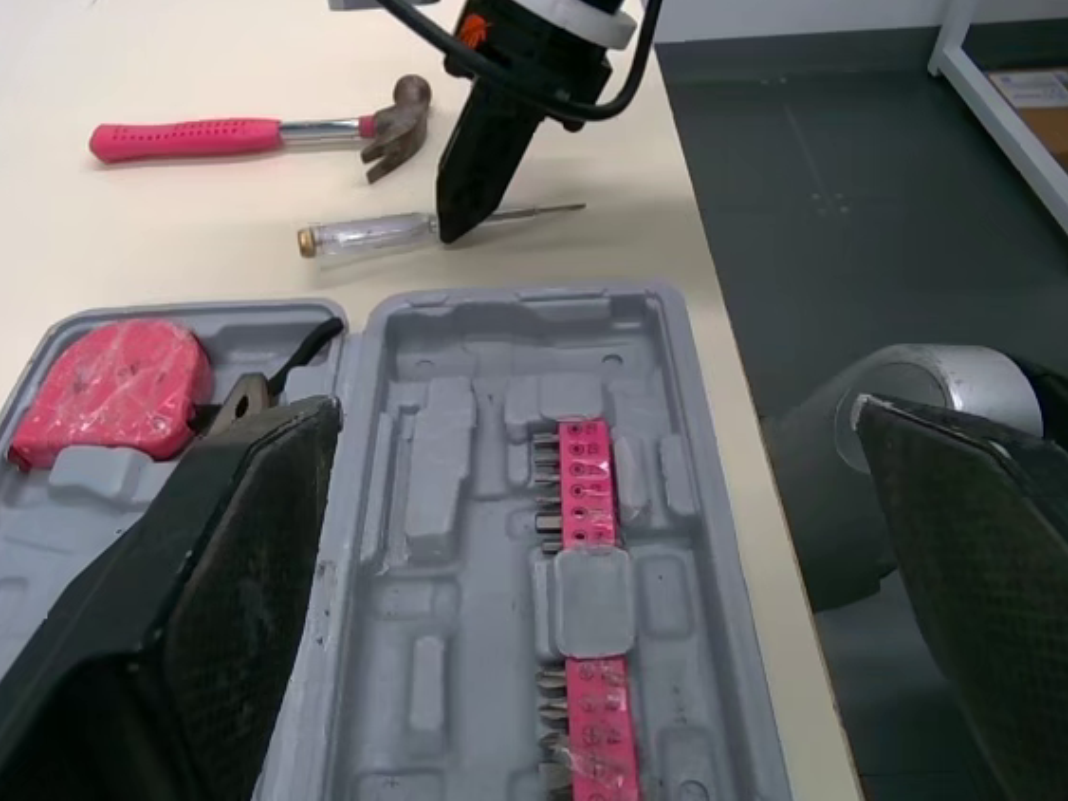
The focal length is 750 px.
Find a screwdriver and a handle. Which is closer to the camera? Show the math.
Screwdriver: at (329, 240), depth ≈ 32.6 cm
Handle: at (232, 135), depth ≈ 38.2 cm
Compare the depths: 32.6 < 38.2
Answer: screwdriver
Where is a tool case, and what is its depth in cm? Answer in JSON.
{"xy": [442, 606], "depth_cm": 21.8}
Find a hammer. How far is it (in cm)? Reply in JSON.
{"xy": [395, 131], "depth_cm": 37.3}
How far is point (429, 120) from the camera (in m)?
0.398
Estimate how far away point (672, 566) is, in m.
0.222
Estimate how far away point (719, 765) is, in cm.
19.1
